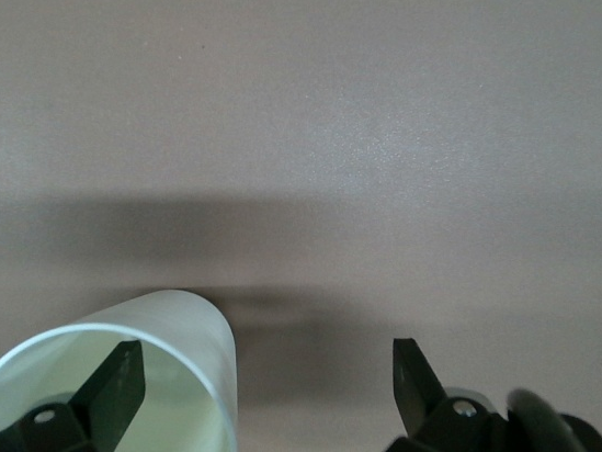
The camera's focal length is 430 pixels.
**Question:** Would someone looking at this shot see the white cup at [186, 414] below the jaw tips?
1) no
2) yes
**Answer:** 2

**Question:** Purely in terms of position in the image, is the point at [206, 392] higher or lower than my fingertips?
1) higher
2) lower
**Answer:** 2

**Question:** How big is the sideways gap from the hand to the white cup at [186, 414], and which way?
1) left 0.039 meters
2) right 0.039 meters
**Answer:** 1

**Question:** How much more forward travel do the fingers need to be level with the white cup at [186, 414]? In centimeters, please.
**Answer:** 2.4 centimeters

